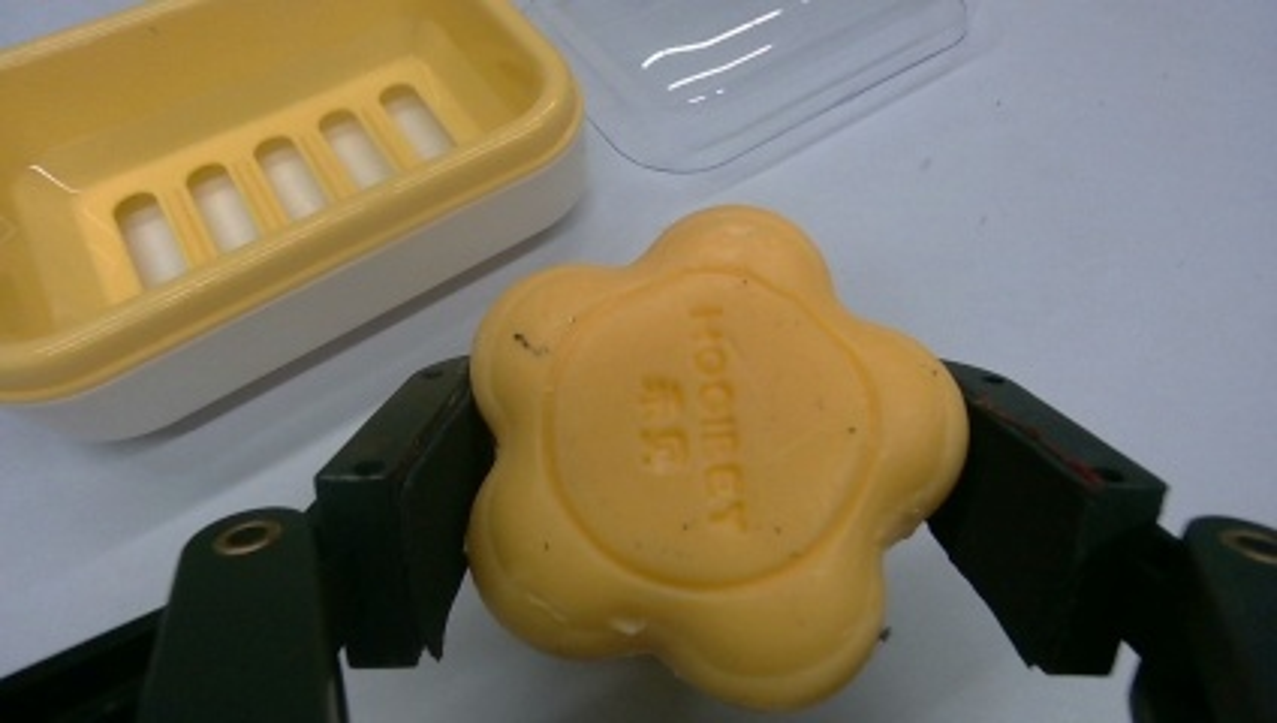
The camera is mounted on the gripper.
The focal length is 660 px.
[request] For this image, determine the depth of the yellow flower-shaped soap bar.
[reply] 2.5in.
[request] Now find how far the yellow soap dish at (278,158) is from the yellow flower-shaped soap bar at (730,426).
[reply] 6.3in.
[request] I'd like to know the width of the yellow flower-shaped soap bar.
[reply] 2.0in.
